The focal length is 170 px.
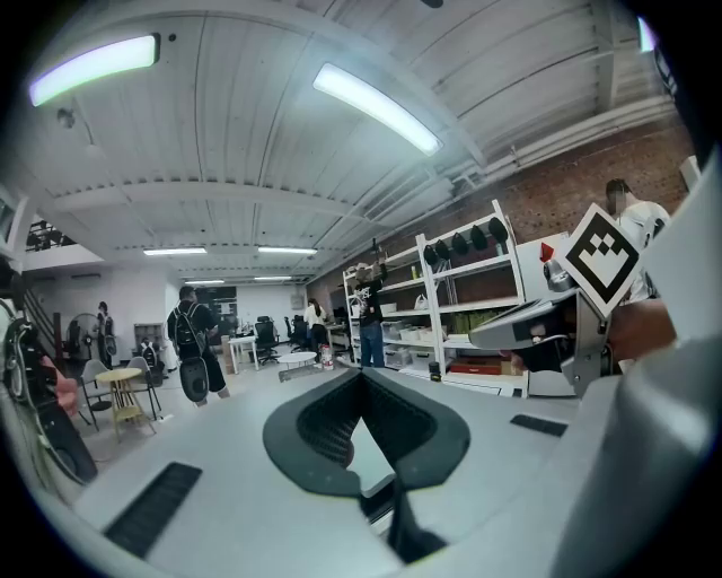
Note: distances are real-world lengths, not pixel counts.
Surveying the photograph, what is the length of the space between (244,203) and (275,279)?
10.655 ft

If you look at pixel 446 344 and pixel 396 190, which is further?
pixel 396 190

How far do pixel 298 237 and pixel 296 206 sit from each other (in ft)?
5.35

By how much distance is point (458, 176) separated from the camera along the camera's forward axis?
5.856 feet

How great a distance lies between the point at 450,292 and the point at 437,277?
25.24 inches

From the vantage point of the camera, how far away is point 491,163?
67.54 inches

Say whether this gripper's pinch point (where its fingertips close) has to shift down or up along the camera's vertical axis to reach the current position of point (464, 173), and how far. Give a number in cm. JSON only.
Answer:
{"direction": "up", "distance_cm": 147.1}

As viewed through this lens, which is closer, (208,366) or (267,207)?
(208,366)

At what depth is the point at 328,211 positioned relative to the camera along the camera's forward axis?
2453 millimetres

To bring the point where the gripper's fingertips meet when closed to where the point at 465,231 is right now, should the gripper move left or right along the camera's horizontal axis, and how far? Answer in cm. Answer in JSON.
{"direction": "right", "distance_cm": 117.1}

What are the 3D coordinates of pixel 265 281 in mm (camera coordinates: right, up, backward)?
(-3202, 180, -5340)

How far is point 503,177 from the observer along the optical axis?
163.4 centimetres

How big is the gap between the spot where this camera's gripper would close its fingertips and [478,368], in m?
2.30

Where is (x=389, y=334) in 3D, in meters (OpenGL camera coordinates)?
(0.473, -0.772, -2.675)

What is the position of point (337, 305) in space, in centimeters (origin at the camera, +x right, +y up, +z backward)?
(-63.7, -52.0, -476.5)

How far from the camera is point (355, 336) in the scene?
3.55m

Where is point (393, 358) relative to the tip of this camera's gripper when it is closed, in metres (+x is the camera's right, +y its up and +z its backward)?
(0.507, -1.075, -2.440)

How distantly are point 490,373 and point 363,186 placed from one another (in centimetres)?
298.6

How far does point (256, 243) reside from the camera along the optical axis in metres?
3.56

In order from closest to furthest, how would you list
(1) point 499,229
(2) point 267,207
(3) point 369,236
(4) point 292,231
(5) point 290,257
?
(1) point 499,229 < (2) point 267,207 < (4) point 292,231 < (3) point 369,236 < (5) point 290,257

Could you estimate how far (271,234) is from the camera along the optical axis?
130.52 inches

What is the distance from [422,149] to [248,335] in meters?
5.42

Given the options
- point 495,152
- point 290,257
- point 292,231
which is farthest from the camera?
point 290,257

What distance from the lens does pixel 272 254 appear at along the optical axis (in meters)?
4.25

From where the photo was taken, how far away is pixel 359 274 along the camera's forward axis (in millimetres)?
2389

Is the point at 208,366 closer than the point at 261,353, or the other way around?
the point at 208,366

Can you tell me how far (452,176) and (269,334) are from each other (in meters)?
5.26
